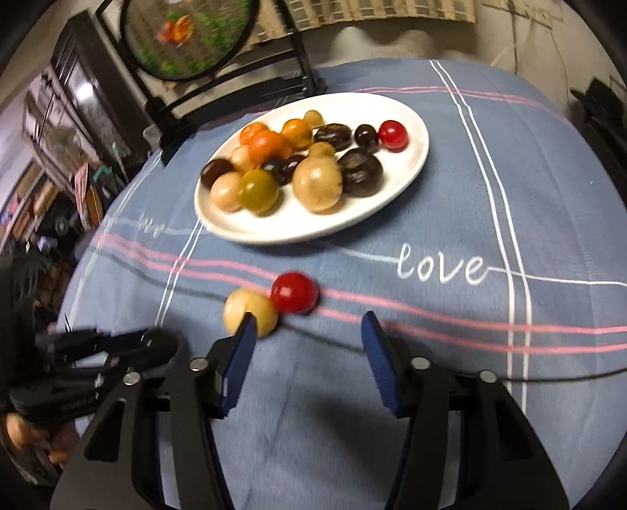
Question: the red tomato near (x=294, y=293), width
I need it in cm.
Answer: around 3.2 cm

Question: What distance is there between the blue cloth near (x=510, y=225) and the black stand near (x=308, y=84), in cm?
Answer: around 33.2 cm

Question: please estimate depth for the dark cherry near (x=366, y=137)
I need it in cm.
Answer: around 21.5 cm

